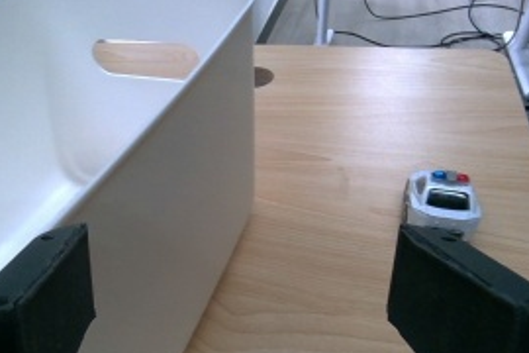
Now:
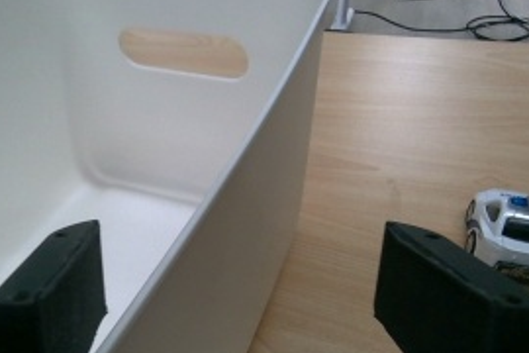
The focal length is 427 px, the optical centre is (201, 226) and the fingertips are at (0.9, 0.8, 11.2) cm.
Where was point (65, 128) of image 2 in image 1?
[47, 131]
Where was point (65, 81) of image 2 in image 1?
[46, 89]
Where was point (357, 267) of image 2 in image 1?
[308, 241]
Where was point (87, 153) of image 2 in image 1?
[67, 155]
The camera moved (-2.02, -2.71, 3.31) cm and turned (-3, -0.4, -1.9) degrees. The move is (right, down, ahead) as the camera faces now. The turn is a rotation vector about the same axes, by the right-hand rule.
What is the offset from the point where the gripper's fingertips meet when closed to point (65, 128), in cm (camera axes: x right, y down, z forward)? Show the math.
Same point in image 1: (47, 131)
Lens distortion: small
With the camera's turn undone = (47, 131) rotated by (3, 0.4, 1.9) degrees = (52, 102)
Shift in y = 102 - 128 = -26 px
Pixels from centre = 102 - 226 = -124 px
Depth = (focal length * move down - pixels from centre * move ahead) / shift = (427 * (-2.71) - (-124) * 3.31) / (-26) = (-1157.17 - (-410.44)) / (-26) = -746.73 / (-26) = 28.7 cm
Right of the camera = (x - centre x) * depth / focal length = (65 - 201) * 28.7 / 427 = -9.1 cm
Down from the camera = (y - centre y) * depth / focal length = (128 - 226) * 28.7 / 427 = -6.6 cm
From the fingertips = (right, down, depth) - fingertips = (-9.1, -6.6, 28.7) - (0.9, 0.8, 11.2) = (-10.0, -7.4, 17.5) cm
Between the fingers? no
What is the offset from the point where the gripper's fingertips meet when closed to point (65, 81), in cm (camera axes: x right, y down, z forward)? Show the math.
Same point in image 1: (46, 89)
Lens distortion: small
With the camera's turn undone = (46, 89) rotated by (3, 0.4, 1.9) degrees = (52, 59)
Shift in y = 59 - 81 = -22 px
Pixels from centre = 59 - 226 = -167 px
Depth = (focal length * move down - pixels from centre * move ahead) / shift = (427 * (-2.71) - (-167) * 3.31) / (-22) = (-1157.17 - (-552.77)) / (-22) = -604.4 / (-22) = 27.5 cm
Right of the camera = (x - centre x) * depth / focal length = (65 - 201) * 27.5 / 427 = -8.8 cm
Down from the camera = (y - centre y) * depth / focal length = (81 - 226) * 27.5 / 427 = -9.3 cm
From the fingertips = (right, down, depth) - fingertips = (-8.8, -9.3, 27.5) - (0.9, 0.8, 11.2) = (-9.7, -10.1, 16.3) cm
Between the fingers? no
